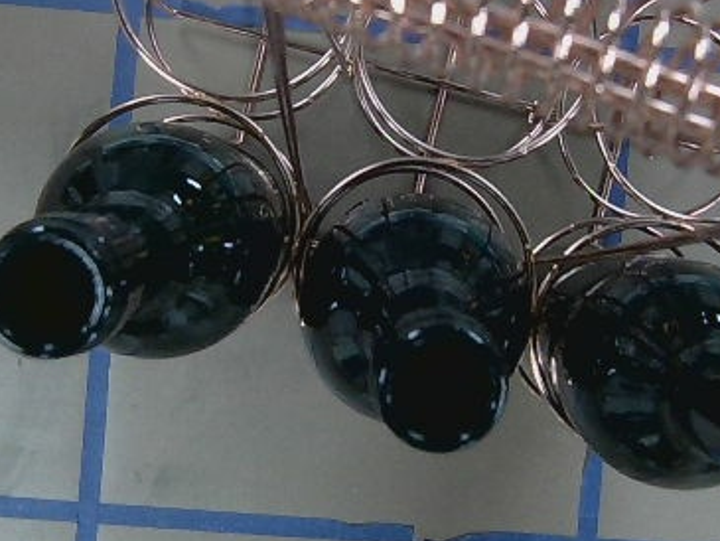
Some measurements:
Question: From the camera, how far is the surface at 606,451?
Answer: 11.2 inches

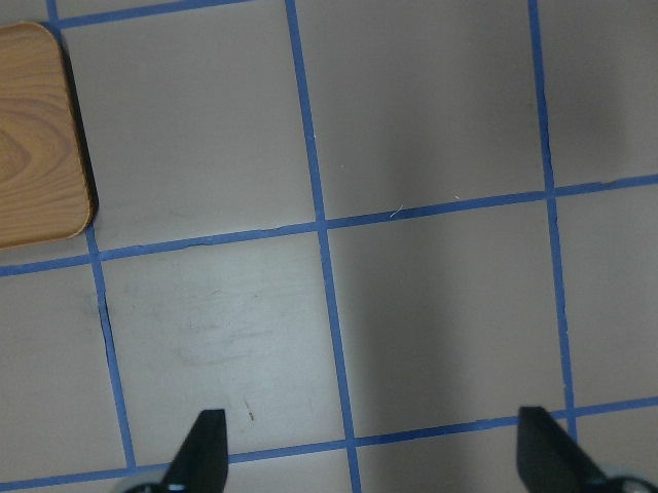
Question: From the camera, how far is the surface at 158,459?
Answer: 20.4 inches

